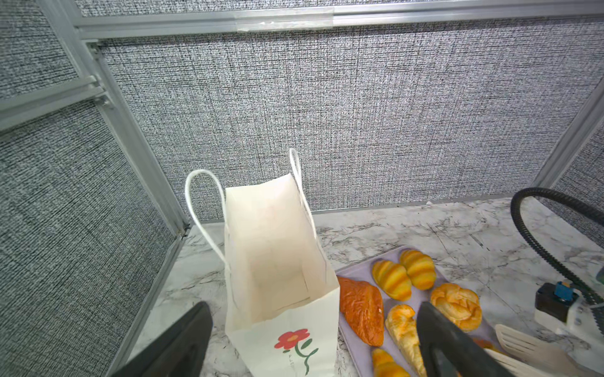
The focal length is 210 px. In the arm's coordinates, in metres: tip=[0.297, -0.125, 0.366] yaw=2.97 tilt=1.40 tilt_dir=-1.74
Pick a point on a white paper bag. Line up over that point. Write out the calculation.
White paper bag: pixel (267, 209)
Going straight down, the gripper lands: below the image
Error right in the image ≈ -0.077 m
Error up in the image ≈ 0.242 m
Image right, in the arm's axes = (cos(yaw), sin(yaw)) = (cos(2.97), sin(2.97)) = (-0.985, 0.171)
Image up, in the arm's axes = (-sin(yaw), cos(yaw)) = (-0.171, -0.985)
Move = error right * image right + error up * image up = -0.077 * (-0.985, 0.171) + 0.242 * (-0.171, -0.985) = (0.034, -0.252) m
Target = tip + move = (0.297, -0.125) + (0.034, -0.252) = (0.331, -0.377) m
Distance to move = sqrt(0.034^2 + (-0.252)^2) = 0.254 m
Already lined up (within 0.02 m)? 0.254 >= 0.02, so no
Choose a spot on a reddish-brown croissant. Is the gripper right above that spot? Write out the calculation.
Reddish-brown croissant: pixel (361, 312)
Going straight down, the gripper lands: below the image
Error right in the image ≈ 0.093 m
Error up in the image ≈ 0.151 m
Image right, in the arm's axes = (cos(yaw), sin(yaw)) = (cos(2.97), sin(2.97)) = (-0.985, 0.171)
Image up, in the arm's axes = (-sin(yaw), cos(yaw)) = (-0.171, -0.985)
Move = error right * image right + error up * image up = 0.093 * (-0.985, 0.171) + 0.151 * (-0.171, -0.985) = (-0.117, -0.133) m
Target = tip + move = (0.297, -0.125) + (-0.117, -0.133) = (0.180, -0.258) m
Distance to move = sqrt((-0.117)^2 + (-0.133)^2) = 0.177 m
Lined up (within 0.02 m)? 0.177 >= 0.02, so no
